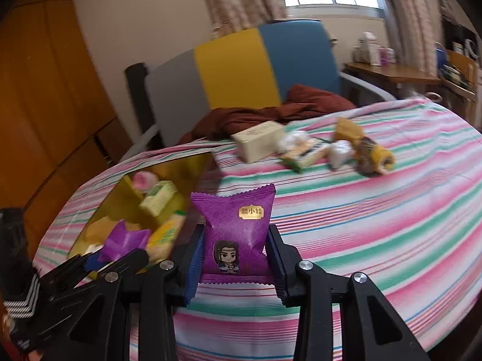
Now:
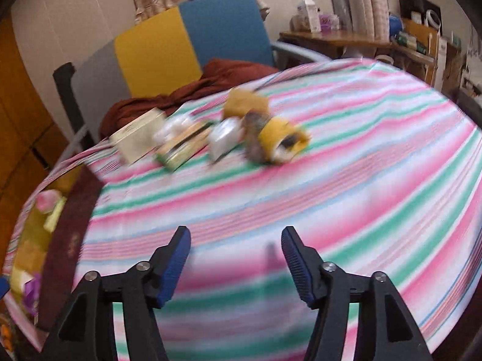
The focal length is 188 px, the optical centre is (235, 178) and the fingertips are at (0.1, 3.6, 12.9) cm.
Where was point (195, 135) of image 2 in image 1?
[315, 148]
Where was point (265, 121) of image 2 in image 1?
[373, 145]
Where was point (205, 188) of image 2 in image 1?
[333, 186]
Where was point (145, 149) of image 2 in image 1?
[265, 152]
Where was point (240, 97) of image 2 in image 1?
[347, 125]
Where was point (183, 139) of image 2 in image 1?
[306, 150]
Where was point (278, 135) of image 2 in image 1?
[381, 156]
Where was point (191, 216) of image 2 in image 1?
[326, 203]
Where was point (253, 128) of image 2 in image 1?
[365, 149]
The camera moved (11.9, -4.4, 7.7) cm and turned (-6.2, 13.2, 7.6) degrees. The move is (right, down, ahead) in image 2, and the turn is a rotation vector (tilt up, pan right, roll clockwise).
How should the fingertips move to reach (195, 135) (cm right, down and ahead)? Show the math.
Same point in image 1: (315, 148)
Lens distortion: too large to triangulate
Depth by eye ≈ 26.1 cm
Right of the camera ≈ -5.7 cm
Down from the camera ≈ -6.2 cm
Offset = (right, down, depth) - fingertips = (-5.7, -6.2, 26.1) - (0.1, 3.6, 12.9) = (-5.8, -9.8, 13.2) cm
Between the fingers? no
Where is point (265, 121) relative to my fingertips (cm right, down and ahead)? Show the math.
Same point in image 1: (373, 145)
Lens distortion: too large to triangulate
Depth by eye ≈ 19.2 cm
Right of the camera ≈ 3.2 cm
Down from the camera ≈ -6.1 cm
Offset = (right, down, depth) - fingertips = (3.2, -6.1, 19.2) - (0.1, 3.6, 12.9) = (3.1, -9.7, 6.3) cm
Between the fingers? no
